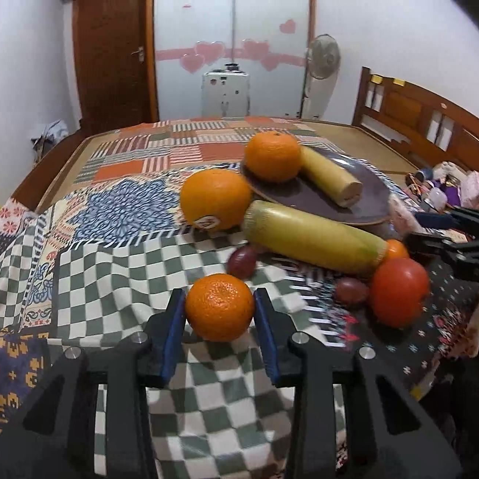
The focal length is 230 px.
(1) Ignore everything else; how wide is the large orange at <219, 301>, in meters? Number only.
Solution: 0.033
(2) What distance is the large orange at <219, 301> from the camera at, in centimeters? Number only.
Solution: 10.4
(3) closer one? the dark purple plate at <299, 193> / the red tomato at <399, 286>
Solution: red tomato
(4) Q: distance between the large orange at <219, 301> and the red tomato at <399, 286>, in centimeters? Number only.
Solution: 11.3
